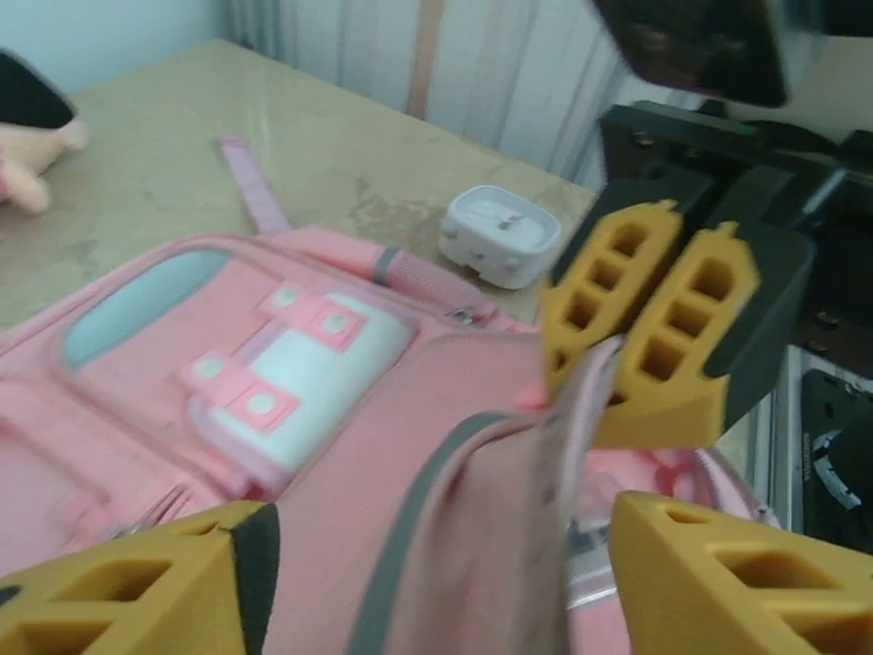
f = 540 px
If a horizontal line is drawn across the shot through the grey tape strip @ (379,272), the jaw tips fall below it.
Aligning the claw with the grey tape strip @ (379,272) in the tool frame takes 1.7in left and 2.2in down.
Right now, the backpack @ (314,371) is 7.7in from the gripper tips.
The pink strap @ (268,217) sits 16.5in from the gripper's fingertips.
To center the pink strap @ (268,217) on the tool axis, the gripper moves 5.9in left and 1.9in down.
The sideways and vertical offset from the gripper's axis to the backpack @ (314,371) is 2.6in left and 2.8in down.
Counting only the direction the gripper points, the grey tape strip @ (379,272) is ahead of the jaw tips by 10.9in.
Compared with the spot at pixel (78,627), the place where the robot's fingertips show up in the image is higher.
